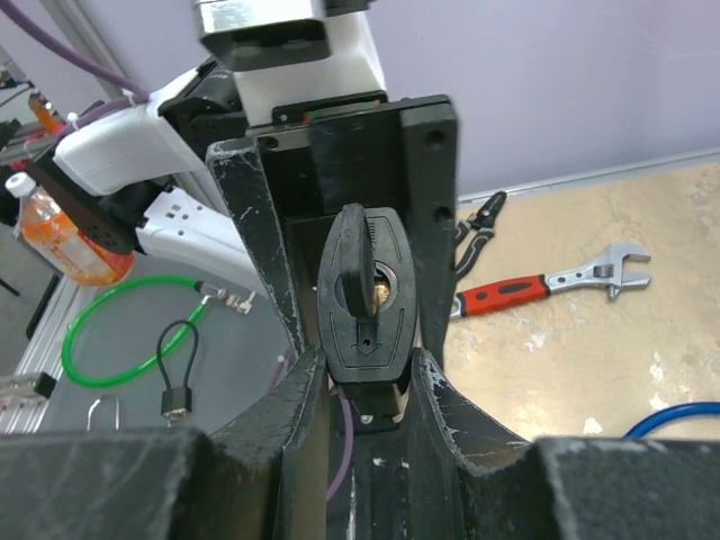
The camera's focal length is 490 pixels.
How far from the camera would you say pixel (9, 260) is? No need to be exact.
Approx. 249 centimetres
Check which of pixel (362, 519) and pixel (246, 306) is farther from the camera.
Pixel (246, 306)
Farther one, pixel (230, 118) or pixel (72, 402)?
Pixel (72, 402)
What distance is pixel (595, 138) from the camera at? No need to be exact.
Approx. 69 centimetres
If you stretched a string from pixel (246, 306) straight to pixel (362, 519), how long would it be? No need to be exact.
Approx. 33 centimetres
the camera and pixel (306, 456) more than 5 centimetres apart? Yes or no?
Yes
